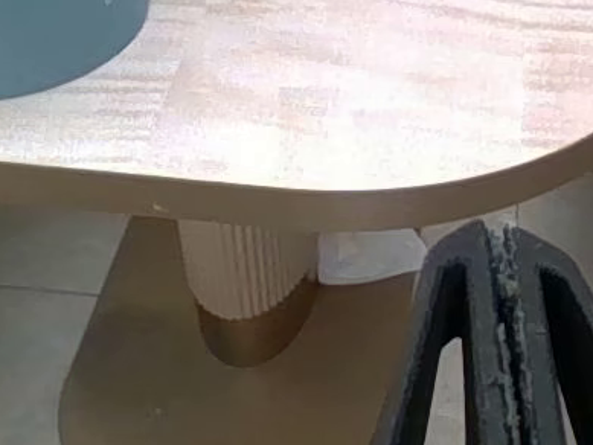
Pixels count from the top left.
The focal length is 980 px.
Q1. checking depth order, the point at (156, 128) or the point at (209, 407) nearer the camera?
A1. The point at (156, 128)

Q2. Looking at this photo, what's the depth of the point at (6, 371)?
A2. Roughly 121.0 centimetres

Q3. Which has the larger distance to the camera, the point at (330, 163) or the point at (320, 304)?
A3. The point at (320, 304)

Q4. For this image, is the camera closer to the point at (218, 319) or not, when compared with the point at (61, 122)?
A4. No

Q5. In three-dimensional space, how far apart are the point at (218, 319) and the point at (156, 128)?
A5. Roughly 81.0 centimetres

